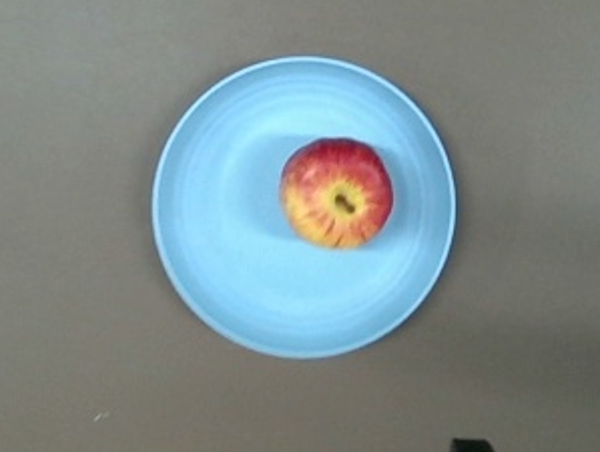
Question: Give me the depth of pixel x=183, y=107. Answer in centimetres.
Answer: 53.3 centimetres.

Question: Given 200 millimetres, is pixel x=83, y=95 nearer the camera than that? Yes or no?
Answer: No.

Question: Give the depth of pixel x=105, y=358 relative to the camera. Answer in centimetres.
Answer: 55.9 centimetres.

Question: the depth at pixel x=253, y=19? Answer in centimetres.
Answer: 52.4 centimetres.

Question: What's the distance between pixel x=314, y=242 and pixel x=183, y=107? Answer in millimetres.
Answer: 136 millimetres.

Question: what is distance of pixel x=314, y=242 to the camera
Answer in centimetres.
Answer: 48.6 centimetres.

